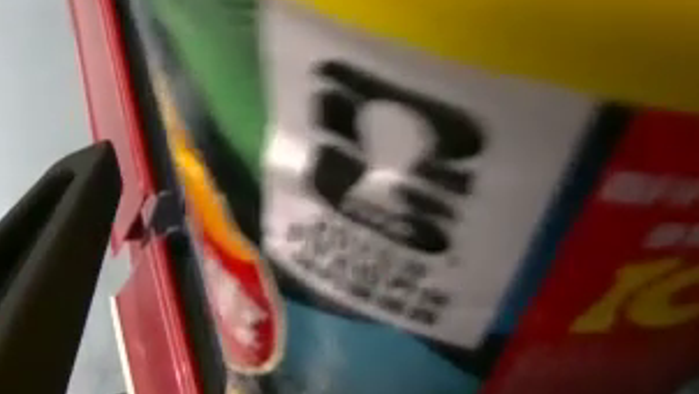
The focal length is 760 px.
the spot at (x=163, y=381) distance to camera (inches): 9.4
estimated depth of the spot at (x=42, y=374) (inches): 3.7
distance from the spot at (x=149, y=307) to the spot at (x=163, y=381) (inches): 1.0
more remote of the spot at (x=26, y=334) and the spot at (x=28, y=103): spot at (x=28, y=103)
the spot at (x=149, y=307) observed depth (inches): 9.8
